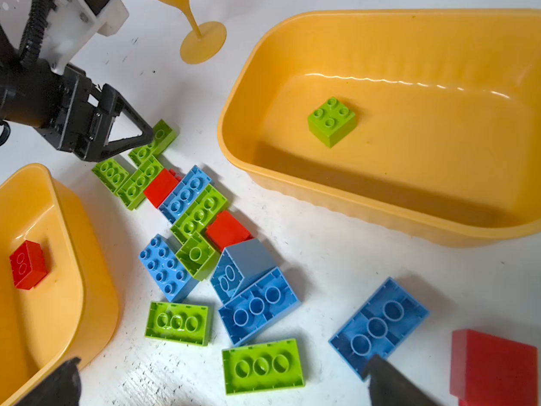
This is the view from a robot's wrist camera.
Tell me the distance from the camera to the blue lego near x=379, y=326. Answer in a sentence. Answer: That's 22.1 centimetres.
Find out if the spot at pixel x=91, y=139 is farther than 15 centimetres from the camera
(yes/no) Answer: Yes.
Checking: how far is the green lego near x=262, y=366 from my camera right now? Answer in a sentence. Answer: It's roughly 23.6 centimetres from the lens.
The spot at pixel x=140, y=203 or the spot at pixel x=483, y=267: which one is farther away from the camera? Answer in a sentence. Answer: The more distant is the spot at pixel x=140, y=203.
